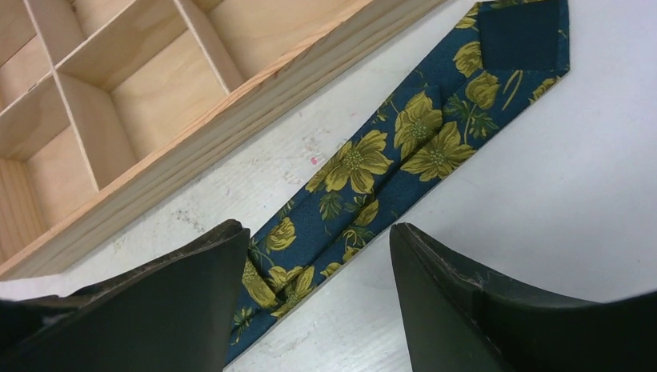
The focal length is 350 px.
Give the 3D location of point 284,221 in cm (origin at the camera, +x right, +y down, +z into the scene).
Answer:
(-2.9, 2.3, 23.0)

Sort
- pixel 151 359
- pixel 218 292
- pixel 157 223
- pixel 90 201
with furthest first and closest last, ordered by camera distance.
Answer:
pixel 157 223, pixel 90 201, pixel 218 292, pixel 151 359

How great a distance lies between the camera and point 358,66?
24.0 cm

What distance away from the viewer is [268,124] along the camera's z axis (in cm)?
25.1

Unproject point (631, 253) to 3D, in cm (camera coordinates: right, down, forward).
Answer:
(16.2, 3.6, 18.6)

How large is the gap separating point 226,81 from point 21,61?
0.266 metres

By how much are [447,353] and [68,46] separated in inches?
13.63

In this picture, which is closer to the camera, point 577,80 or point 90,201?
point 577,80

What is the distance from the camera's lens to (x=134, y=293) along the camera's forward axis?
0.229ft

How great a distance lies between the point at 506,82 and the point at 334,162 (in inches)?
4.55

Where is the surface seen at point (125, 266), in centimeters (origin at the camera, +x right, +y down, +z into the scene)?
(-16.1, 6.3, 27.1)

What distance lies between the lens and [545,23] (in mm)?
209

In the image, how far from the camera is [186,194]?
26.4 centimetres

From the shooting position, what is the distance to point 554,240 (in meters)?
0.196

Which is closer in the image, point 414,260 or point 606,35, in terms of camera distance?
point 414,260

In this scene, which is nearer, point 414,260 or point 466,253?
point 414,260

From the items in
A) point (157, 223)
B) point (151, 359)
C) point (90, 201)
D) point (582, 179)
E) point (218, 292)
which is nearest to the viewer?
point (151, 359)

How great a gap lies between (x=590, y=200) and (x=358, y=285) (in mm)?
142

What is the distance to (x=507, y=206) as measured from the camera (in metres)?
0.205

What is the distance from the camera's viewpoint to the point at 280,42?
255 mm

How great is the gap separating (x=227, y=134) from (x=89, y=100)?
4.96 inches

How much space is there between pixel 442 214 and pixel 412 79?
0.288 feet

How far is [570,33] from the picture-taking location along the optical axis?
8.15 inches
